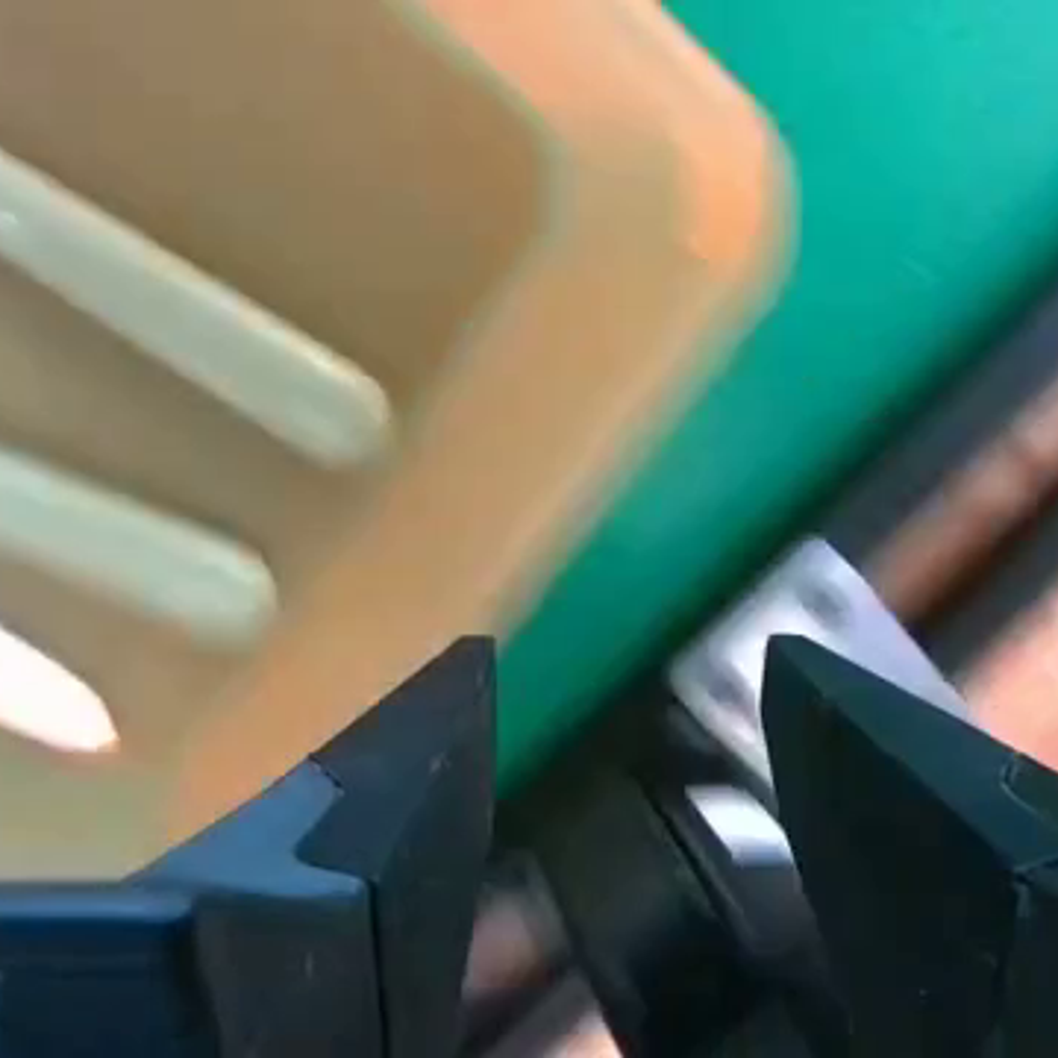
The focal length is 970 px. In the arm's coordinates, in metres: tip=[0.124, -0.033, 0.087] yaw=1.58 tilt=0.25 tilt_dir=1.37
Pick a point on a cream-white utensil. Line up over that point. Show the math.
Cream-white utensil: pixel (218, 339)
Spot straight below the gripper: (497, 429)
Error right in the image ≈ -0.052 m
Error up in the image ≈ 0.023 m
Image right, in the arm's axes = (cos(yaw), sin(yaw)) = (cos(1.58), sin(1.58)) = (-0.009, 1.000)
Image up, in the arm's axes = (-sin(yaw), cos(yaw)) = (-1.000, -0.009)
Move = error right · image right + error up · image up = -0.052 · (-0.009, 1.000) + 0.023 · (-1.000, -0.009) = (-0.023, -0.052) m
New position = tip + move = (0.124, -0.033) + (-0.023, -0.052) = (0.101, -0.085) m
Length of the move = √((-0.023)² + (-0.052)²) = 0.057 m
Lined up before moving (within 0.02 m)? 0.057 ≥ 0.02, so no
